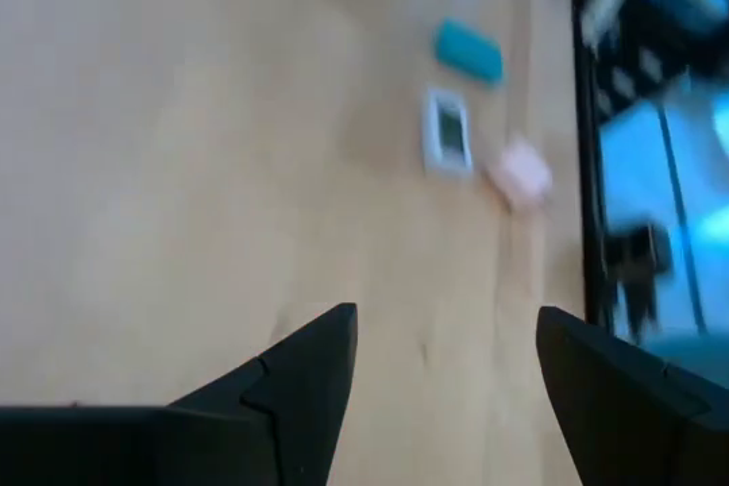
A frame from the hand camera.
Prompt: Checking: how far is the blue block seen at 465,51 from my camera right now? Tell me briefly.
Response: Depth: 37.5 centimeters.

